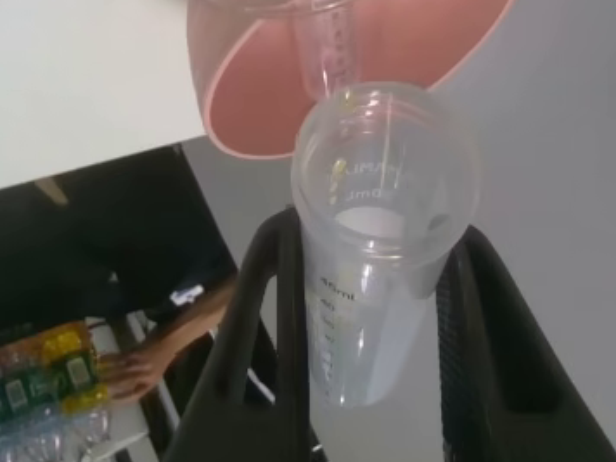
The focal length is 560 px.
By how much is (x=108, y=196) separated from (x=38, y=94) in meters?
0.687

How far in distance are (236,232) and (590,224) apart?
1.660ft

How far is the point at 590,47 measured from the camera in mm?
297

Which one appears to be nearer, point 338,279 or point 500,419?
point 500,419

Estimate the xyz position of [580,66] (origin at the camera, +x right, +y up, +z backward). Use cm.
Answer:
(14.9, 9.0, -30.6)

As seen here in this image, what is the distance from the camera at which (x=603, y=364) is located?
35.1 centimetres

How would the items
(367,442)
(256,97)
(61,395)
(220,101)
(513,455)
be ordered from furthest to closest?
(61,395)
(367,442)
(256,97)
(220,101)
(513,455)

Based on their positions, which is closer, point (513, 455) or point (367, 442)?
point (513, 455)

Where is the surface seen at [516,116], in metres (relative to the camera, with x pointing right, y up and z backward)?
(0.132, 0.072, -0.354)

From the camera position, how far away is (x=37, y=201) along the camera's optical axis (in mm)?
890

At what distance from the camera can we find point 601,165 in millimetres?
312

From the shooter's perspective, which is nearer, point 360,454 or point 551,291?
point 551,291

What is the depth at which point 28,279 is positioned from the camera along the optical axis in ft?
2.791

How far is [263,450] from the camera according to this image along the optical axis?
0.242 feet

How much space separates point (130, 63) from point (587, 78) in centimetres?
24.3

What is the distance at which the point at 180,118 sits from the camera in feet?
1.212

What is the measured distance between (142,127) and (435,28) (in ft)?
0.609

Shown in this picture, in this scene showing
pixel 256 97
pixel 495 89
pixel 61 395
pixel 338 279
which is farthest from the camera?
pixel 61 395

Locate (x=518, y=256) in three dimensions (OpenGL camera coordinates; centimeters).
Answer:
(14.6, -1.8, -38.6)

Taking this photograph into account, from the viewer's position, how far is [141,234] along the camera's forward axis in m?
0.948

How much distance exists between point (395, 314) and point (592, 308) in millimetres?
279

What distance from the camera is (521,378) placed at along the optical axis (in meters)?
0.083

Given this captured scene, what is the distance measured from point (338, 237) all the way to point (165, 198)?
0.922 m
